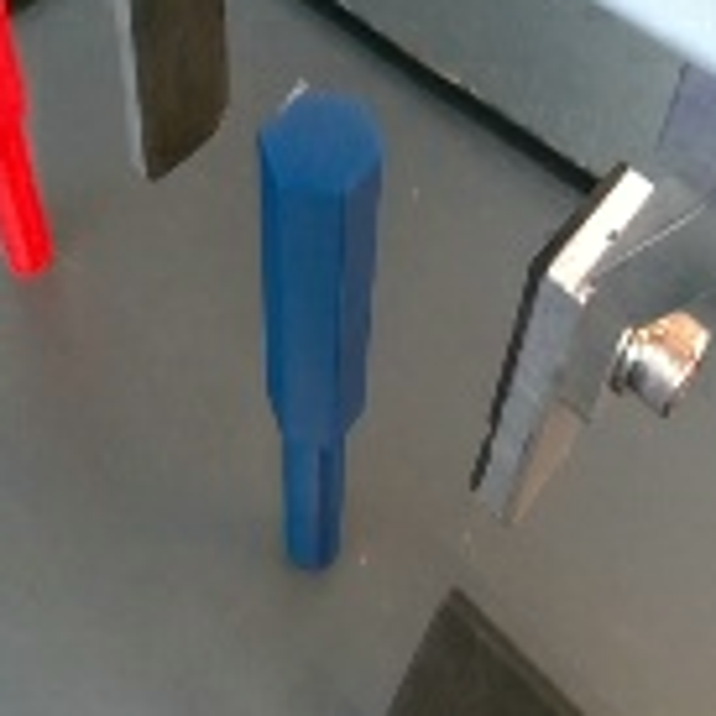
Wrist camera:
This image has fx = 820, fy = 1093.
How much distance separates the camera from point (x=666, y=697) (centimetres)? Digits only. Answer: 20.6
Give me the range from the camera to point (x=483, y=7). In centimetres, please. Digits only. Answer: 31.7
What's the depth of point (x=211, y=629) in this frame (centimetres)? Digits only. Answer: 20.6
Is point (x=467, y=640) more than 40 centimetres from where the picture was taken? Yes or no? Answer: no
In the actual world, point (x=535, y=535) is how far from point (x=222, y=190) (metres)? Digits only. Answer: 0.143
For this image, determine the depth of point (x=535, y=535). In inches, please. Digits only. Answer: 9.0
